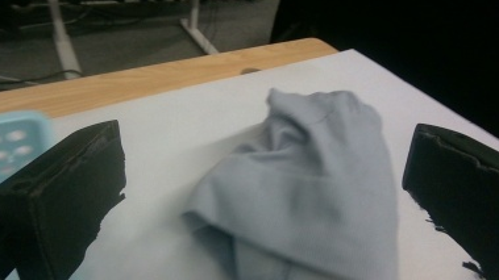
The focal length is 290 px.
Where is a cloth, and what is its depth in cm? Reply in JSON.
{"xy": [307, 182], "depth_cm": 19.3}
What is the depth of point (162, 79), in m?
0.441
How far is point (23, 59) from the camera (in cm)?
135.9
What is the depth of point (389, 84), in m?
0.517
